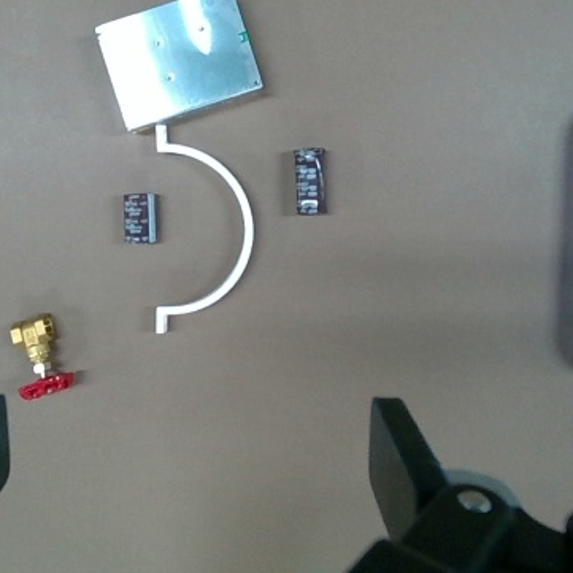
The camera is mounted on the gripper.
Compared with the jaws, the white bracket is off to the left.
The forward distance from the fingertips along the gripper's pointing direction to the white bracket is 42 cm.
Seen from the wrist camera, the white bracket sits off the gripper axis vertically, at 8 cm up.
